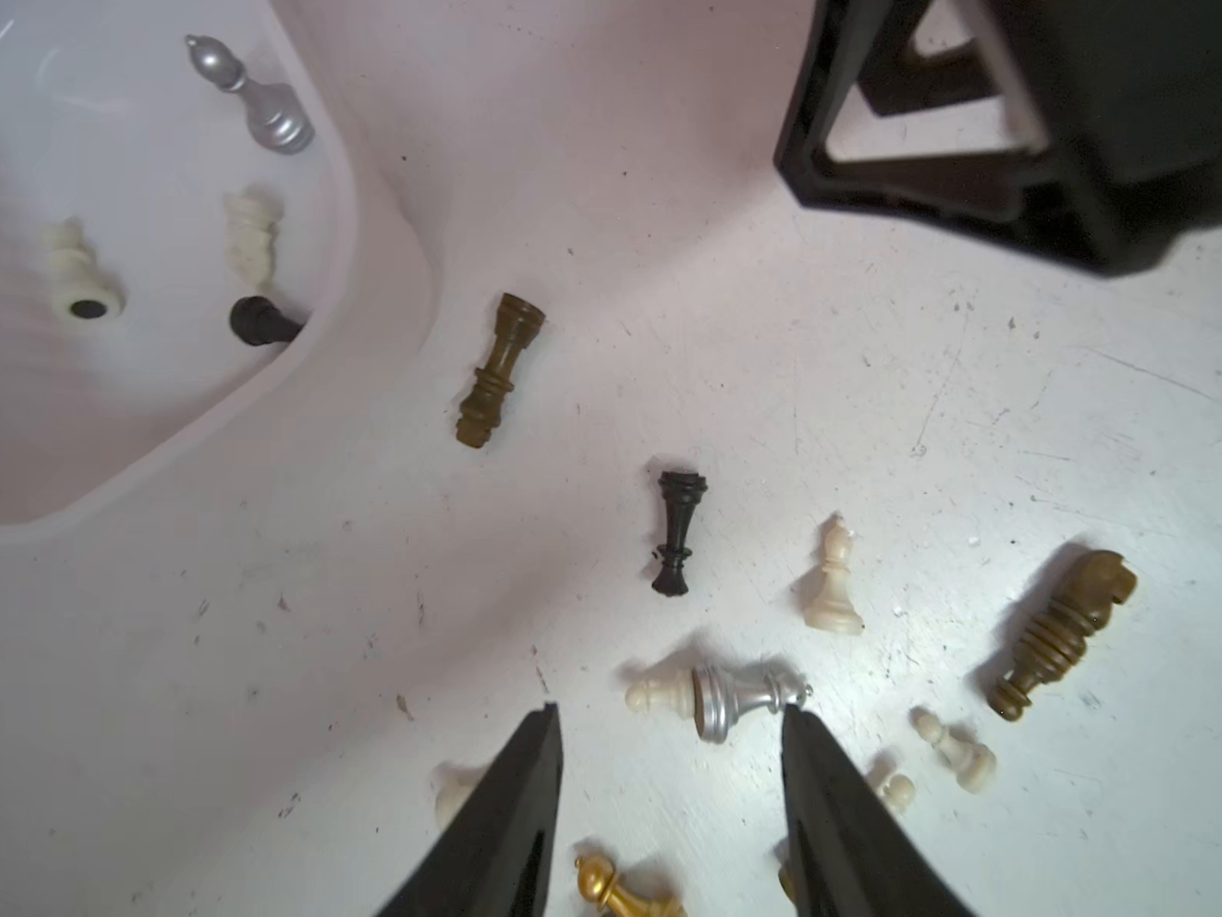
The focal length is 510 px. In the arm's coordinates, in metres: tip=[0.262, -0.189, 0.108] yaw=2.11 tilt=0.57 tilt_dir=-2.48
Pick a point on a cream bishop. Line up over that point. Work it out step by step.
Cream bishop: at (829, 578)
Spot straight below the gripper: (685, 620)
Offset right in the image ≈ 0.052 m
Offset up in the image ≈ 0.015 m
Image right, in the arm's axes = (cos(yaw), sin(yaw)) = (cos(2.11), sin(2.11)) = (-0.513, 0.858)
Image up, in the arm's axes = (-sin(yaw), cos(yaw)) = (-0.858, -0.513)
Move = offset right × image right + offset up × image up = 0.052 × (-0.513, 0.858) + 0.015 × (-0.858, -0.513) = (-0.040, 0.037) m
Target = tip + move = (0.262, -0.189) + (-0.040, 0.037) = (0.222, -0.152) m
Distance to move = √((-0.040)² + 0.037²) = 0.054 m
Lined up before moving (within 0.02 m)? 0.054 ≥ 0.02, so no
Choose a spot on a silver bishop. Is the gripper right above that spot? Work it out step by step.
Silver bishop: at (254, 99)
Spot straight below the gripper: (685, 620)
Offset right in the image ≈ -0.164 m
Offset up in the image ≈ 0.186 m
Image right, in the arm's axes = (cos(yaw), sin(yaw)) = (cos(2.11), sin(2.11)) = (-0.513, 0.858)
Image up, in the arm's axes = (-sin(yaw), cos(yaw)) = (-0.858, -0.513)
Move = offset right × image right + offset up × image up = -0.164 × (-0.513, 0.858) + 0.186 × (-0.858, -0.513) = (-0.075, -0.236) m
Target = tip + move = (0.262, -0.189) + (-0.075, -0.236) = (0.187, -0.425) m
Distance to move = √((-0.075)² + (-0.236)²) = 0.248 m
Lined up (within 0.02 m)? 0.248 ≥ 0.02, so no
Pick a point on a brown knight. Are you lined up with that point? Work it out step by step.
Brown knight: at (1061, 630)
Spot straight below the gripper: (685, 620)
Offset right in the image ≈ 0.124 m
Offset up in the image ≈ 0.001 m
Image right, in the arm's axes = (cos(yaw), sin(yaw)) = (cos(2.11), sin(2.11)) = (-0.513, 0.858)
Image up, in the arm's axes = (-sin(yaw), cos(yaw)) = (-0.858, -0.513)
Move = offset right × image right + offset up × image up = 0.124 × (-0.513, 0.858) + 0.001 × (-0.858, -0.513) = (-0.064, 0.106) m
Target = tip + move = (0.262, -0.189) + (-0.064, 0.106) = (0.198, -0.083) m
Distance to move = √((-0.064)² + 0.106²) = 0.124 m
Lined up (within 0.02 m)? 0.124 ≥ 0.02, so no
